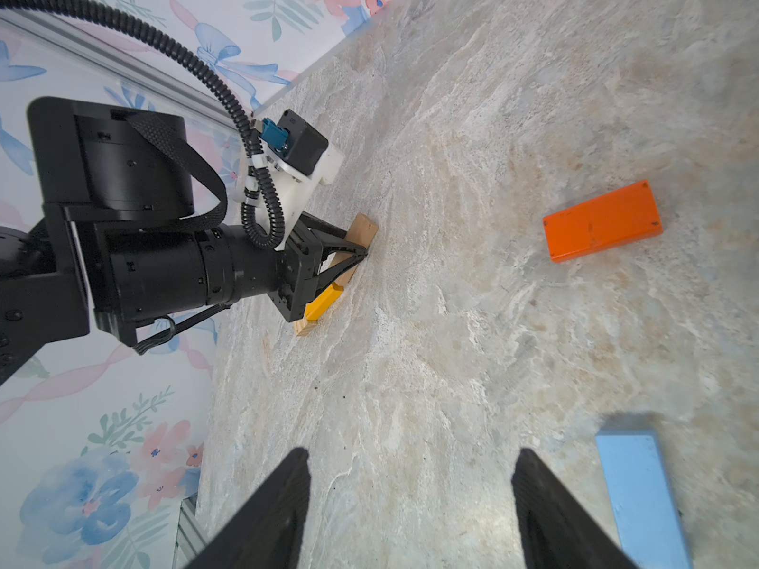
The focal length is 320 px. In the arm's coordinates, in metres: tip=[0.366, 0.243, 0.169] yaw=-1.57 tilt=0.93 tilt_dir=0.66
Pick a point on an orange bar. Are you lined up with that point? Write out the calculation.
Orange bar: at (602, 222)
Spot straight below the gripper: (566, 409)
Error right in the picture: about 0.036 m
Error up in the picture: about 0.108 m
Picture right, in the arm's axes = (cos(yaw), sin(yaw)) = (cos(-1.57), sin(-1.57)) = (0.001, -1.000)
Picture up, in the arm's axes = (-sin(yaw), cos(yaw)) = (1.000, 0.001)
Move = error right * picture right + error up * picture up = 0.036 * (0.001, -1.000) + 0.108 * (1.000, 0.001) = (0.108, -0.036) m
New position = tip + move = (0.366, 0.243) + (0.108, -0.036) = (0.474, 0.207) m
Distance to move = sqrt(0.108^2 + (-0.036)^2) = 0.114 m
Lined up (within 0.02 m)? 0.114 >= 0.02, so no
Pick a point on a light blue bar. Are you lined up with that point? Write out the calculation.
Light blue bar: at (640, 492)
Spot straight below the gripper: (566, 409)
Error right in the picture: about 0.037 m
Error up in the picture: about -0.034 m
Picture right, in the arm's axes = (cos(yaw), sin(yaw)) = (cos(-1.57), sin(-1.57)) = (0.001, -1.000)
Picture up, in the arm's axes = (-sin(yaw), cos(yaw)) = (1.000, 0.001)
Move = error right * picture right + error up * picture up = 0.037 * (0.001, -1.000) + (-0.034) * (1.000, 0.001) = (-0.034, -0.037) m
New position = tip + move = (0.366, 0.243) + (-0.034, -0.037) = (0.332, 0.206) m
Distance to move = sqrt((-0.034)^2 + (-0.037)^2) = 0.050 m
Lined up (within 0.02 m)? 0.050 >= 0.02, so no
